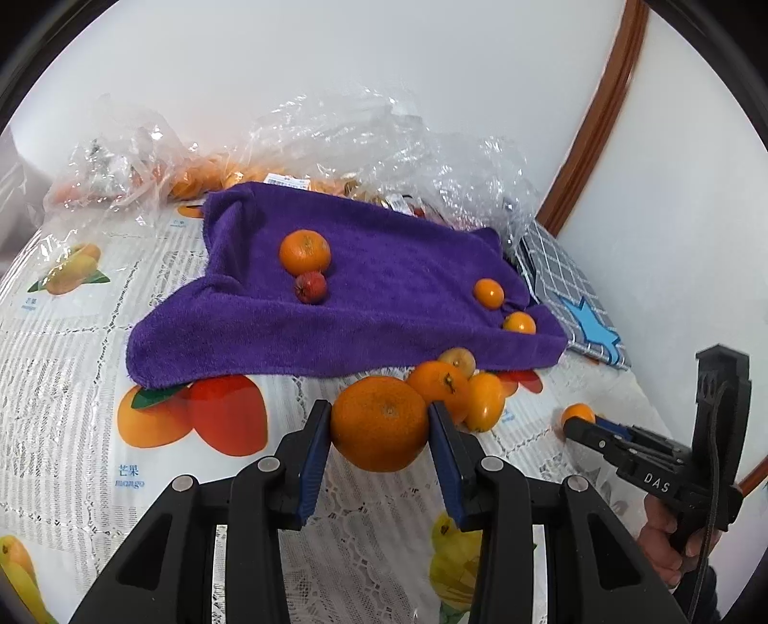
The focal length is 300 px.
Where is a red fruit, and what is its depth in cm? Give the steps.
Location: (310, 287)
Edges: (294, 287), (326, 287)
Span in the image = 326 - 294 = 32 px
True span ≈ 2.3 cm
Distance from the camera = focal length · true span / span in the image = 300 · 2.3 / 32 = 21.6 cm
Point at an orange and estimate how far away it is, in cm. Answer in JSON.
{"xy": [379, 423], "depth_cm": 10.3}
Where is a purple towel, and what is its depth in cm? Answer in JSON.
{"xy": [401, 276], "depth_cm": 29.0}
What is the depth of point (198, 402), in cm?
12.8
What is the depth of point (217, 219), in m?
0.21
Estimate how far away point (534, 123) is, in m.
0.46
